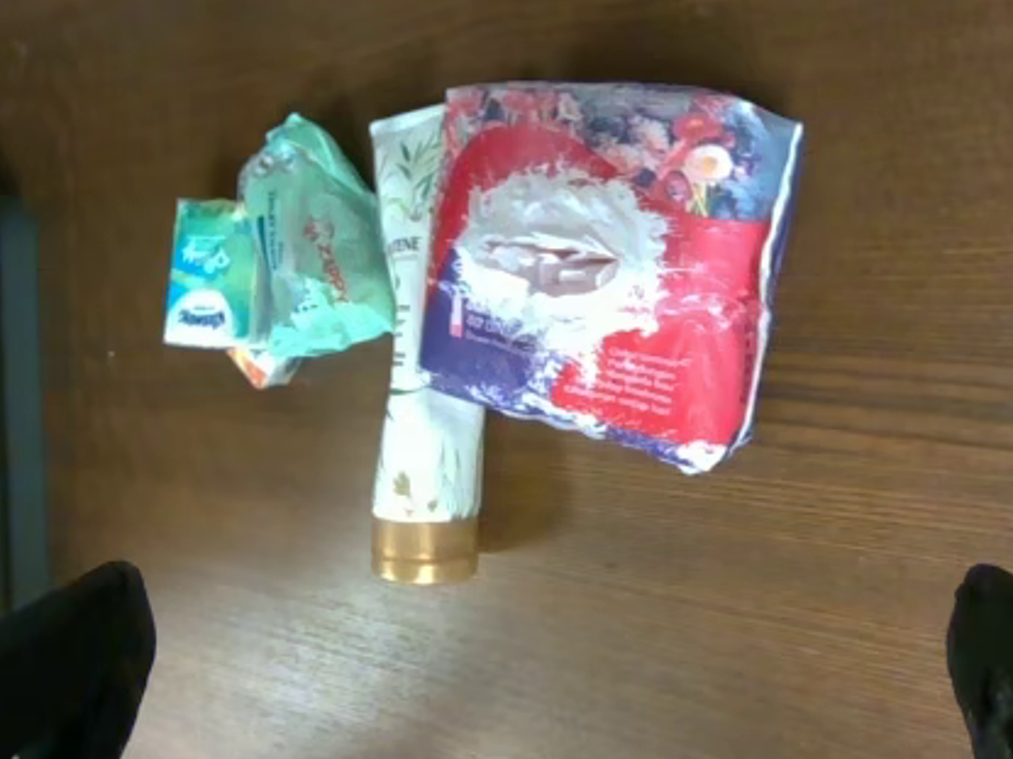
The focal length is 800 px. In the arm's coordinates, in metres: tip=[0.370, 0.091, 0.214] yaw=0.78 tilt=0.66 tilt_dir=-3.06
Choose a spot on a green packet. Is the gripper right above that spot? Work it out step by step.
Green packet: pixel (311, 208)
Going straight down, the gripper lands at: (859, 405)
Gap right in the image ~ -0.237 m
Gap up in the image ~ 0.080 m
Image right, in the arm's axes = (cos(yaw), sin(yaw)) = (cos(0.78), sin(0.78)) = (0.711, 0.703)
Image up, in the arm's axes = (-sin(yaw), cos(yaw)) = (-0.703, 0.711)
Move = gap right * image right + gap up * image up = -0.237 * (0.711, 0.703) + 0.080 * (-0.703, 0.711) = (-0.225, -0.110) m
Target = tip + move = (0.370, 0.091) + (-0.225, -0.110) = (0.145, -0.019) m
Distance to move = sqrt((-0.225)**2 + (-0.110)**2) = 0.250 m
Lined up (within 0.02 m)? 0.250 >= 0.02, so no
